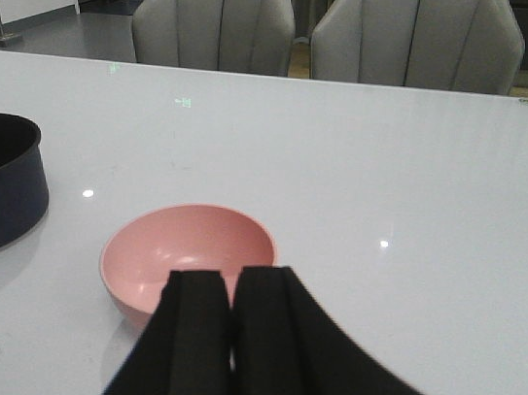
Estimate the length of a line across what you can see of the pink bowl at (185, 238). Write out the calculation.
Actual size ≈ 13.3 cm
Edge pixels: (104, 282), (267, 232)
Size in pixels = √((267 − 104)² + (282 − 232)²) = 170 px
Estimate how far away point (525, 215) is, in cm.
50.9
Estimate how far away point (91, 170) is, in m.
0.604
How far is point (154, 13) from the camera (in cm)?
138.4
